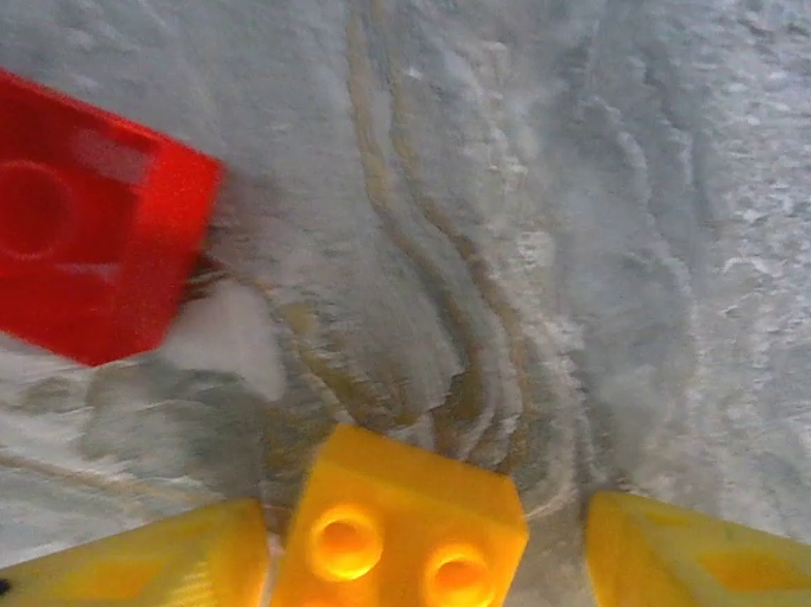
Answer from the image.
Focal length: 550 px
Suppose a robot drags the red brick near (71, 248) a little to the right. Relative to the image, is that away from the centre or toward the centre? toward the centre
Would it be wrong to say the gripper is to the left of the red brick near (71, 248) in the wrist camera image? yes
